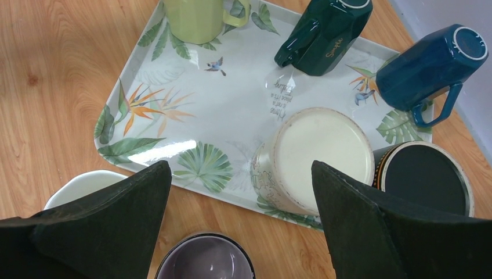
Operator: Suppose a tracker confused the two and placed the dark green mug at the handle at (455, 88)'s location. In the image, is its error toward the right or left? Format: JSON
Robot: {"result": "right"}
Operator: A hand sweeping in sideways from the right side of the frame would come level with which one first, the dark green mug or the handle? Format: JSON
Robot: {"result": "the handle"}
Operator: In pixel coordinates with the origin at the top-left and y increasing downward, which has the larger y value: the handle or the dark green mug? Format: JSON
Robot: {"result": "the handle"}
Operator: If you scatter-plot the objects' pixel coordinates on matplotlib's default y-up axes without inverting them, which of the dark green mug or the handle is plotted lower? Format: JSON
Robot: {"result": "the dark green mug"}
